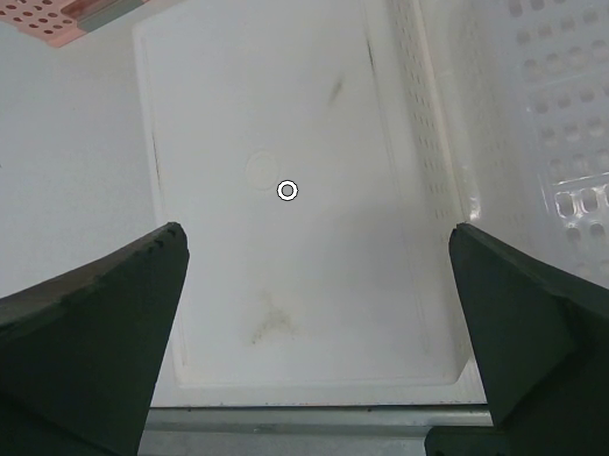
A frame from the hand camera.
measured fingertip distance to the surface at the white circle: 130 millimeters
